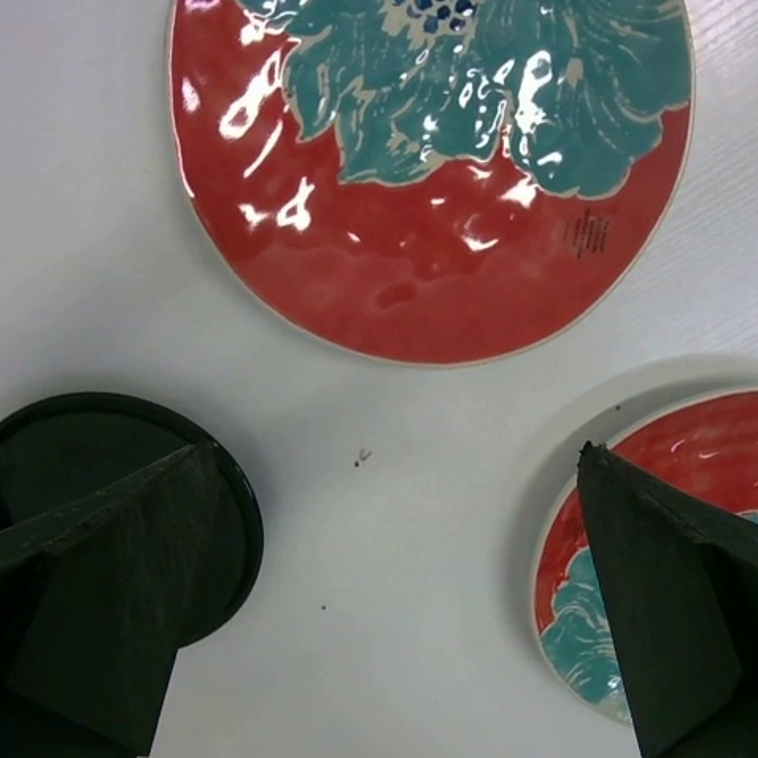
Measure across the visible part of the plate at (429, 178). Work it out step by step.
Physical size ≈ 20.8 cm
Edge pixels: (185, 182), (676, 182)
Size in the image = 676 - 185 = 491 px
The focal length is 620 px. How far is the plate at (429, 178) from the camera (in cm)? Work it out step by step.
Distance from the camera = focal length * physical size / size in the image = 620 * 20.8 / 491 = 26.3 cm
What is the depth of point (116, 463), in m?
0.303
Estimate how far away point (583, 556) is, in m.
0.332
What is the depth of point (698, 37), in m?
0.269
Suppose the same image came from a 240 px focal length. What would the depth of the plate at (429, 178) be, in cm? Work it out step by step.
Distance from the camera = focal length * physical size / size in the image = 240 * 20.8 / 491 = 10.2 cm
